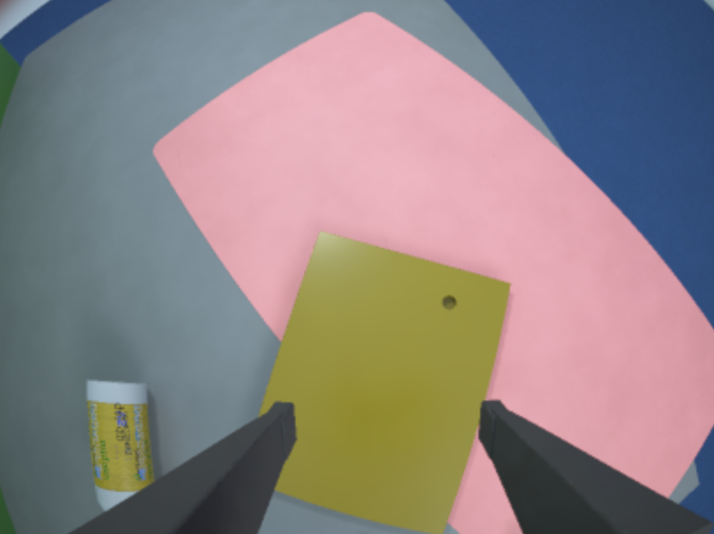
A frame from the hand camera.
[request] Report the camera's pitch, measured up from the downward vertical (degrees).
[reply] 17 degrees
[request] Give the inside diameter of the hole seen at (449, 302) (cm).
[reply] 1.1 cm
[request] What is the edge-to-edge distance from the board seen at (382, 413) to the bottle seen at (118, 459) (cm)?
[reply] 7.6 cm
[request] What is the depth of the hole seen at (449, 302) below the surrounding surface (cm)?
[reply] 0.6 cm
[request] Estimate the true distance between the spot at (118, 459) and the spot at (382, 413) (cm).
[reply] 19.9 cm
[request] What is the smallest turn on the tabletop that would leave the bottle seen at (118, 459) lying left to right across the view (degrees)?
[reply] 86 degrees
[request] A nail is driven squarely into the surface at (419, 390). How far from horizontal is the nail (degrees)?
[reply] 90 degrees
